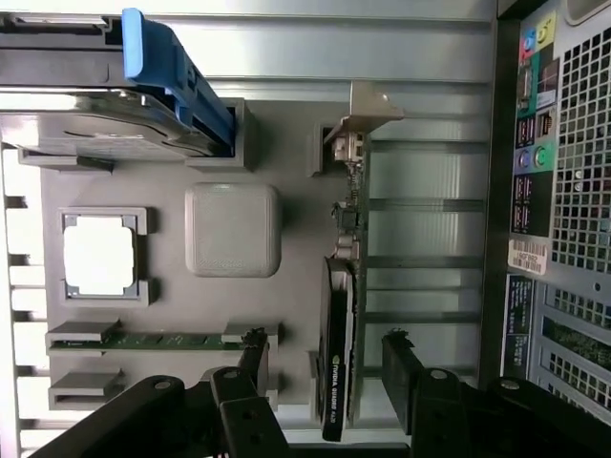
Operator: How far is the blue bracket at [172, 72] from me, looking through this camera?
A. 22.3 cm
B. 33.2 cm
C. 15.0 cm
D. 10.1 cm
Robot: D.
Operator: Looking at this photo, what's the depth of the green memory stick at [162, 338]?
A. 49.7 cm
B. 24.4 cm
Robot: B.
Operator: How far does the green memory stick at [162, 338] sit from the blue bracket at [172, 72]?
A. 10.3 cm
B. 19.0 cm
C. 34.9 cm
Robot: B.
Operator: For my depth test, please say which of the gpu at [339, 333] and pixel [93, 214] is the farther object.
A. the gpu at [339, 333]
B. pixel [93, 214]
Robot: B.
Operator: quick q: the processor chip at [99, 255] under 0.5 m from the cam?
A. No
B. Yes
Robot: B.
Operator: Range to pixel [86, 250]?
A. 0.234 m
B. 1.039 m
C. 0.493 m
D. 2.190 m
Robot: A.
